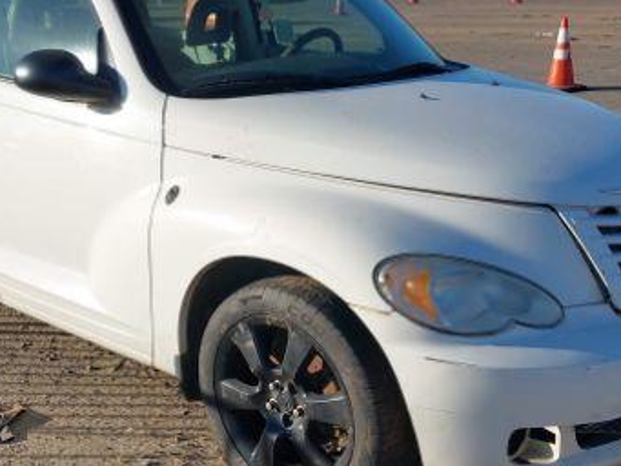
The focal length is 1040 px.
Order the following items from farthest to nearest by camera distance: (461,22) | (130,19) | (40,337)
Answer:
(461,22) → (40,337) → (130,19)

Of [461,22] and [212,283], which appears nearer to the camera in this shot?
[212,283]

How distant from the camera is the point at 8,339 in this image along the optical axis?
481 centimetres

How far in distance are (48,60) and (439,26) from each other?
20.7 meters

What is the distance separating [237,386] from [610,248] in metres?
1.26

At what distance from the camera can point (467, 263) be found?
296 cm

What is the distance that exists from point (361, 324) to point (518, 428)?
53 cm

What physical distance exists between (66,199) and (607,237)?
1943 millimetres

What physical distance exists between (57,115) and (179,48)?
0.52 meters

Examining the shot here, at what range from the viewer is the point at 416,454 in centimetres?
316

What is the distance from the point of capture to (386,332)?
9.66 ft

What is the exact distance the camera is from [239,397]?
3.42 m

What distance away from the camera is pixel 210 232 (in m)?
3.33

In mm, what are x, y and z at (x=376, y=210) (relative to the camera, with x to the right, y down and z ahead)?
(194, -67, 3091)

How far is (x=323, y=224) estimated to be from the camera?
121 inches

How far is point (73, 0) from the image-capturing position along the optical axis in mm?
3942

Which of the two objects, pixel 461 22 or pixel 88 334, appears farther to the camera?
pixel 461 22

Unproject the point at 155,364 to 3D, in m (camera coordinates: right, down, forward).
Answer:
(-0.56, 0.48, 3.72)

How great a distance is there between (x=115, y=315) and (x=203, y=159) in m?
0.71

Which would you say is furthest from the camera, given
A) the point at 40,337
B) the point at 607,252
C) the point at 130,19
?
the point at 40,337

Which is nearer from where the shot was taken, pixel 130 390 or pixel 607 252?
pixel 607 252

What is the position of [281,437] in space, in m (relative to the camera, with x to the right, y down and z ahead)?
(-0.10, 0.67, 3.35)

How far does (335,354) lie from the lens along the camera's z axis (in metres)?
3.05
